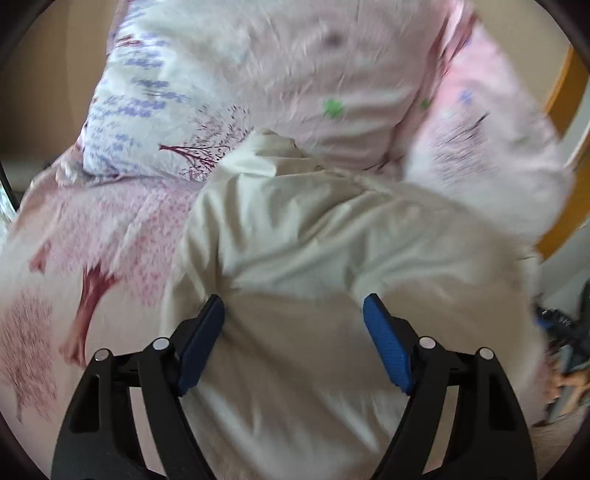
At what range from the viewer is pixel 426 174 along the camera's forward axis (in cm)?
27.8

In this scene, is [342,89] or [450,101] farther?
[450,101]

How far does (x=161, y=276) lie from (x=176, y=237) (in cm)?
4.4

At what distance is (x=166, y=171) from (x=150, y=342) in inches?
6.76

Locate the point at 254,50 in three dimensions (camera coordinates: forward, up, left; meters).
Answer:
(0.151, 0.173, 0.037)

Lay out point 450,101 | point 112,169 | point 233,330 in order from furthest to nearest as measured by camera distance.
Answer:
point 450,101 > point 112,169 > point 233,330

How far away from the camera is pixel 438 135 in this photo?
0.813ft

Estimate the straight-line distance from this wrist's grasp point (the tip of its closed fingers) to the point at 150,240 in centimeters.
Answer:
15.5

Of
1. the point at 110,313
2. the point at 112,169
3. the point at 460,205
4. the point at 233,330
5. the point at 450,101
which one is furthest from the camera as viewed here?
the point at 460,205

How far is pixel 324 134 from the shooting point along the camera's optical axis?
20.6 centimetres

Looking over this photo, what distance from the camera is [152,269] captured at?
0.568ft

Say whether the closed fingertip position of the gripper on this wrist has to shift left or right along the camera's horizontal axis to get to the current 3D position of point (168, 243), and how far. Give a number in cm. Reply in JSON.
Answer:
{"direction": "left", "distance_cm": 12.2}

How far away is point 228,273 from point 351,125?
0.191 m

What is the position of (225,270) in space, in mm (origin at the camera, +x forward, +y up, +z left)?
(120, -17, 38)

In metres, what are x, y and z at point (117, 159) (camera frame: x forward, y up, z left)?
(0.183, 0.090, 0.199)

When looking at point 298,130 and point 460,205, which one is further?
point 460,205

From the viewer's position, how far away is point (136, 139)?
17.4cm

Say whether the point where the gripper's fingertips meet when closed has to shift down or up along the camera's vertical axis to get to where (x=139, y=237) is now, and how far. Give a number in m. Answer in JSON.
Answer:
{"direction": "up", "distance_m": 0.037}

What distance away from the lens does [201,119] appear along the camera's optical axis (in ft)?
0.580

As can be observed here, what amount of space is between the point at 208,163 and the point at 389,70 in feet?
0.738

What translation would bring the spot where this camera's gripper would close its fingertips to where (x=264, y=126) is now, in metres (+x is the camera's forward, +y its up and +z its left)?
(0.060, 0.140, 0.028)

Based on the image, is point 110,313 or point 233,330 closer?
point 233,330

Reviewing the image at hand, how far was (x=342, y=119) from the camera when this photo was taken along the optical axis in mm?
204

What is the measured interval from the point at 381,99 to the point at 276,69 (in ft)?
0.398

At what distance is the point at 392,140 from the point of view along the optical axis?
27.7 cm

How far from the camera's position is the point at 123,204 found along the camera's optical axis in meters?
0.197

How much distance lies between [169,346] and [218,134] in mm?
185
